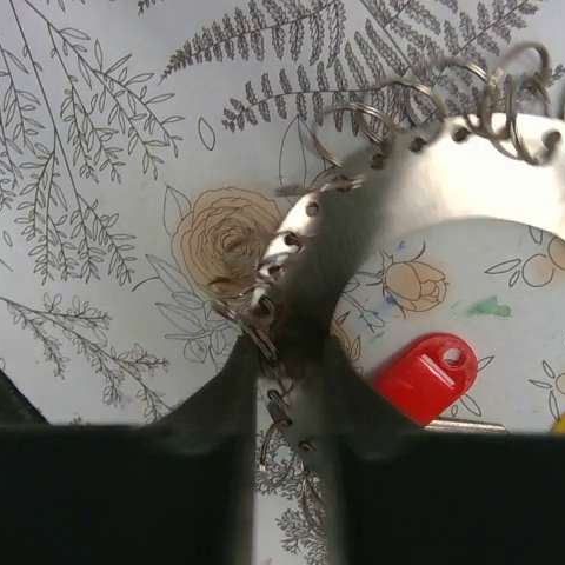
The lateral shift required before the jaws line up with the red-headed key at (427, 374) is 4 cm right.
